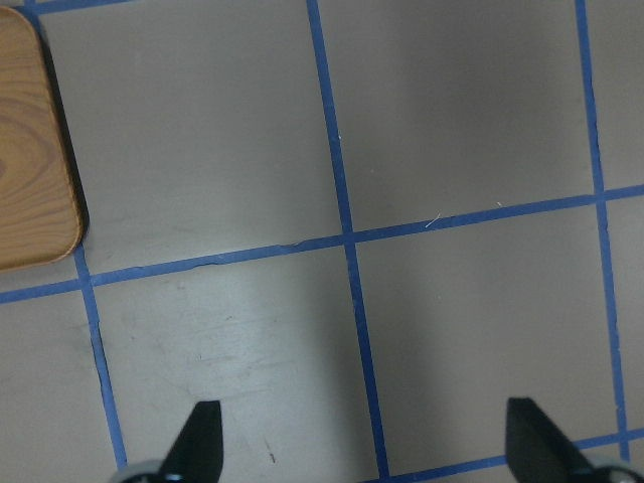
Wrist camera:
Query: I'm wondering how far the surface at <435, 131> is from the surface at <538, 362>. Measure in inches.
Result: 9.6
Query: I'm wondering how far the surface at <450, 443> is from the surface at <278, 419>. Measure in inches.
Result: 6.6
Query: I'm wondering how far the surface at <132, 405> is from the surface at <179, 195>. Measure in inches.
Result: 7.9
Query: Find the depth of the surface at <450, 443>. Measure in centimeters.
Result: 45.1
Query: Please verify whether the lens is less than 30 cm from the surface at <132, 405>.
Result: no
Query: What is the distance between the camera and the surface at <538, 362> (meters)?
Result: 0.449
